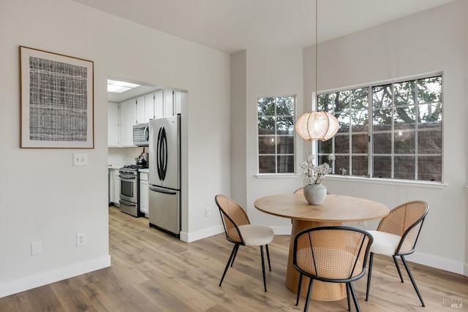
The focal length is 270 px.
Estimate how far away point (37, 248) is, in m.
2.469
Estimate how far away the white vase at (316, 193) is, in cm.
240.8
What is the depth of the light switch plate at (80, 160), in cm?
273.8
